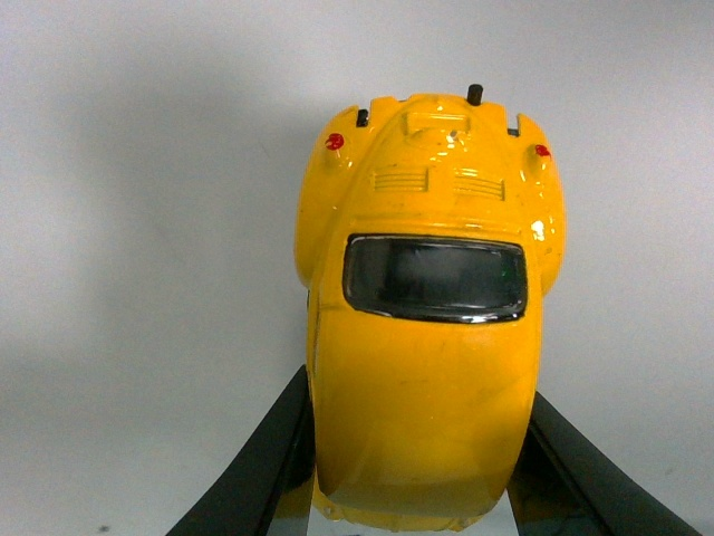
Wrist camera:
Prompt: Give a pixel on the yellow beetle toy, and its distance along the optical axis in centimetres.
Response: [430, 323], 6.6 centimetres

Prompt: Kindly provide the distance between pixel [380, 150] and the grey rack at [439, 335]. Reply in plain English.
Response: I don't see a grey rack.

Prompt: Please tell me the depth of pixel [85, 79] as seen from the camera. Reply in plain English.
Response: In this image, the depth of pixel [85, 79] is roughly 14.2 centimetres.

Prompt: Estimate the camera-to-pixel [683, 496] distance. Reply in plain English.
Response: Relative to the camera, pixel [683, 496] sits at a depth of 15.0 centimetres.

